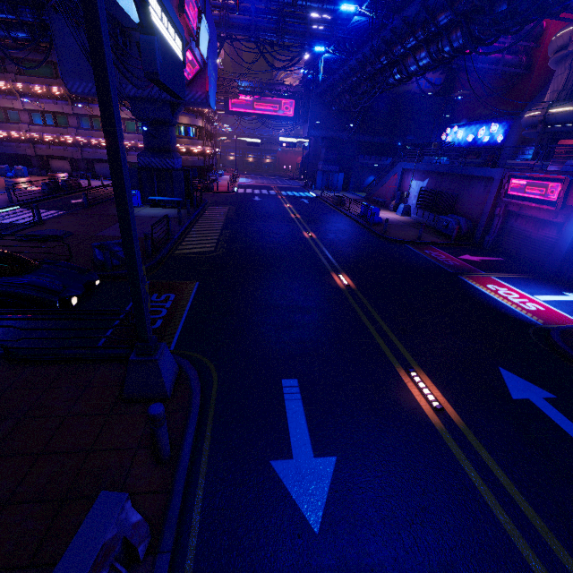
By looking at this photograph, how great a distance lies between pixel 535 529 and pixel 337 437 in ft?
9.75

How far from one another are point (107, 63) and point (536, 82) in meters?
42.8

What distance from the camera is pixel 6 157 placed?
33812 mm

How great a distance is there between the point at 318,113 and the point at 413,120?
45.3ft

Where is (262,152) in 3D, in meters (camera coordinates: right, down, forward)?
(-6.60, -37.23, 79.69)

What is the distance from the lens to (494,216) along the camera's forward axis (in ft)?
62.1

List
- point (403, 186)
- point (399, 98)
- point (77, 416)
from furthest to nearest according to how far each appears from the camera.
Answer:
point (399, 98) → point (403, 186) → point (77, 416)

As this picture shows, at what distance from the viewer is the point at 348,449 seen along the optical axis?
16.6 ft

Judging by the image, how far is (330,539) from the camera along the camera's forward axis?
151 inches

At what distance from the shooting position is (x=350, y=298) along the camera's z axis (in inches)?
417

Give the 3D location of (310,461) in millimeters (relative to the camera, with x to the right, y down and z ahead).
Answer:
(398, 2935, 4805)

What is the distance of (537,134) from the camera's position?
72.9 feet

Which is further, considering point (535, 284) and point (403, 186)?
point (403, 186)

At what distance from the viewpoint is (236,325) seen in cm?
840

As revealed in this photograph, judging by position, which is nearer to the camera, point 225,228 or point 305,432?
point 305,432

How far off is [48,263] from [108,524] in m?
8.17

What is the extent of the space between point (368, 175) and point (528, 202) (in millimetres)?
30589

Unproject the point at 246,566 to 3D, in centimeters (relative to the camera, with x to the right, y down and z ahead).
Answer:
(-49, 345, 353)

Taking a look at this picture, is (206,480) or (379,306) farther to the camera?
(379,306)

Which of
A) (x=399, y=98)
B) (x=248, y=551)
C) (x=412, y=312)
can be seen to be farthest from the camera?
(x=399, y=98)

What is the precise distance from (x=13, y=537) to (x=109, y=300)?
6.71 m

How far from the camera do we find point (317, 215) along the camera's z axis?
83.5ft

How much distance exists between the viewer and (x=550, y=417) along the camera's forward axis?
19.9 ft
